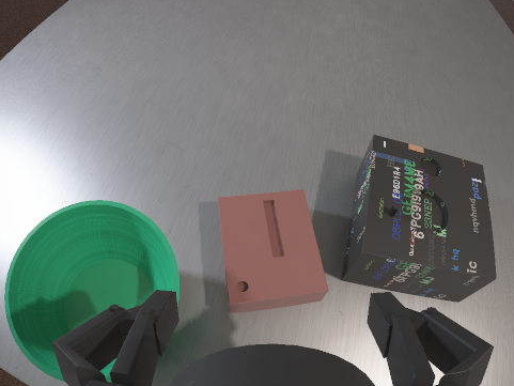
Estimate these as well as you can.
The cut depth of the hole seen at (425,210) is 7 mm.
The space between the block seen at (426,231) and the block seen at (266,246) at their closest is 22 mm.
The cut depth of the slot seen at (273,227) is 4 mm.
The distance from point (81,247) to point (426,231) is 298 mm.
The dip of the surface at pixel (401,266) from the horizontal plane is 89 degrees.
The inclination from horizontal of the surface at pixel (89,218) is 68 degrees.
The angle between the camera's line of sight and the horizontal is 57 degrees.
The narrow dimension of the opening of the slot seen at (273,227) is 10 mm.
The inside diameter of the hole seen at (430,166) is 23 mm.
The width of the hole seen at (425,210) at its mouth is 45 mm.
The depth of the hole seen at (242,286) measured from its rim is 5 mm.
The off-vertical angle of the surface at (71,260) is 31 degrees.
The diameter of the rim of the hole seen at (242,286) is 9 mm.
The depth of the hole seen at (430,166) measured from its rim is 6 mm.
